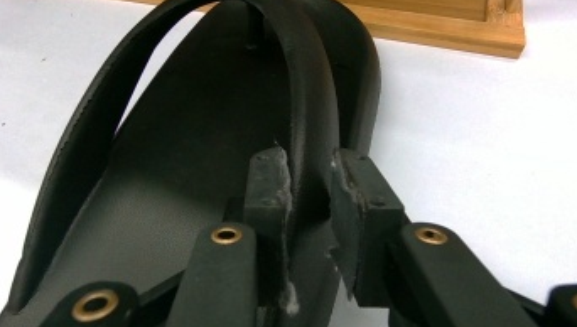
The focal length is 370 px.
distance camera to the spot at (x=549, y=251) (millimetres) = 139
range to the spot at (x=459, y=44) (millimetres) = 219
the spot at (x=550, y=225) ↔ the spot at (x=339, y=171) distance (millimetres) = 111
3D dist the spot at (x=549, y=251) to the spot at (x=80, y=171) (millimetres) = 189
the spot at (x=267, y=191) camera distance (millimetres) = 76
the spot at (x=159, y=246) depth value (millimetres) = 133
